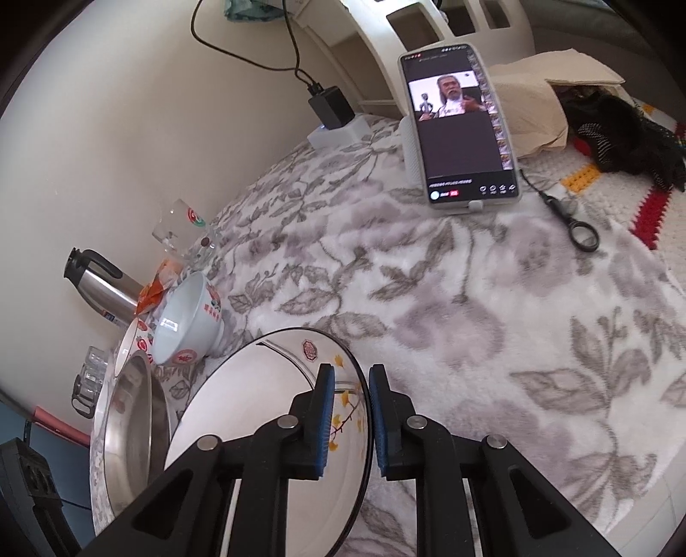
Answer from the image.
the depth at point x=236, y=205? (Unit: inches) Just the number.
19.2
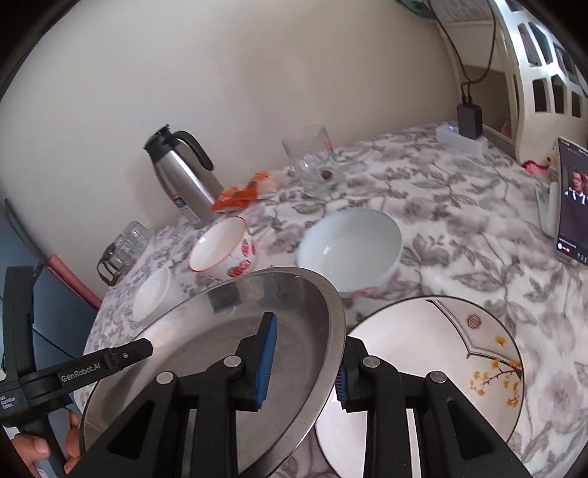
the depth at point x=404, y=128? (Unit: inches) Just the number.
18.8
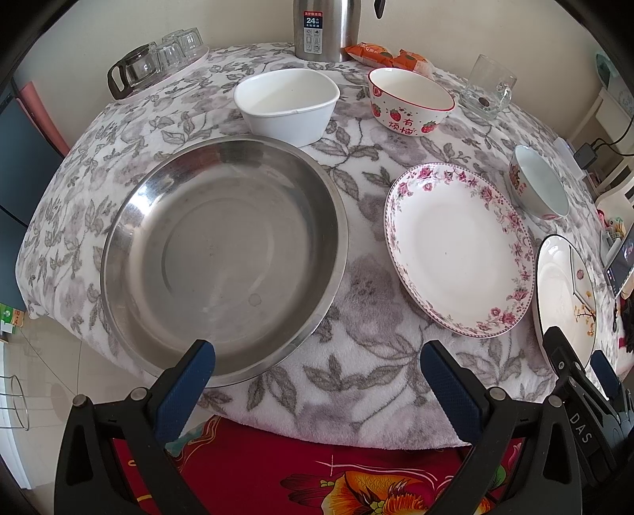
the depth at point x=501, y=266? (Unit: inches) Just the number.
7.9
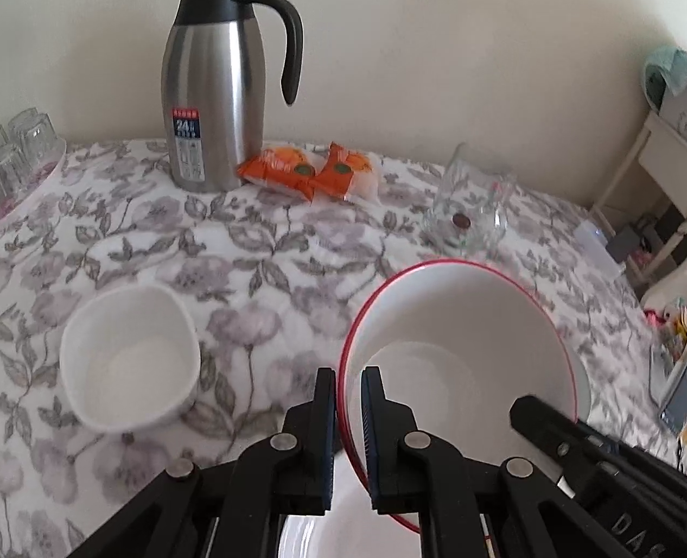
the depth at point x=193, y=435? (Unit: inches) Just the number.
8.5
